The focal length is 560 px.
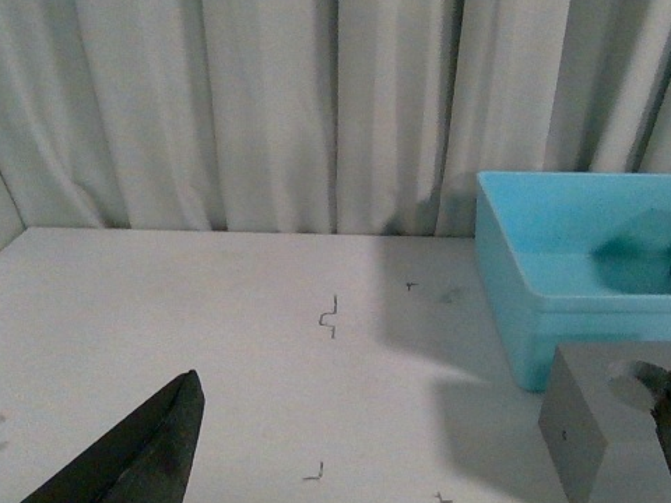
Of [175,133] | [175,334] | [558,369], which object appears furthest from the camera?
[175,133]

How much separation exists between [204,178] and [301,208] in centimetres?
11.8

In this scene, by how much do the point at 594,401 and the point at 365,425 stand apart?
17.3 centimetres

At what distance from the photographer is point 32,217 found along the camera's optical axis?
2.317 feet

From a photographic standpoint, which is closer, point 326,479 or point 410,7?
point 326,479

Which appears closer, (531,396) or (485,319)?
(531,396)

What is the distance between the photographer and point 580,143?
615 millimetres

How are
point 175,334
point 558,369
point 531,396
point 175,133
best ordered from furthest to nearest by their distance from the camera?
point 175,133
point 175,334
point 531,396
point 558,369

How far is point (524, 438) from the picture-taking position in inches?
16.31

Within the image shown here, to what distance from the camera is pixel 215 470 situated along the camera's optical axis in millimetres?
399

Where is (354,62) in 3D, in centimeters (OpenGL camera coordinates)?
(1.9, 18.9, -55.9)

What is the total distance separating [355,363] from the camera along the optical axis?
0.492 m

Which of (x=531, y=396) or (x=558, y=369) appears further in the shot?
(x=531, y=396)

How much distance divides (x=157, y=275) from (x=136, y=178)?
0.405 ft

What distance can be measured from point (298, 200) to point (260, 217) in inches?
2.05

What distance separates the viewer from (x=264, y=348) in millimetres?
513

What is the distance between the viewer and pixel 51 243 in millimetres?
679

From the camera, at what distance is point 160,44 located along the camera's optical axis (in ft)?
1.854

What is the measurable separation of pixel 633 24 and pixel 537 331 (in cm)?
33.8

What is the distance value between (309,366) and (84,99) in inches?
15.15

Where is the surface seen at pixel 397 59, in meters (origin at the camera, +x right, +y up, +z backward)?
(0.063, 0.193, -0.560)

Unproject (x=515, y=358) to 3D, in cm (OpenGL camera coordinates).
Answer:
(15.0, -9.0, -45.8)

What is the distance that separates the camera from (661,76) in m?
0.567
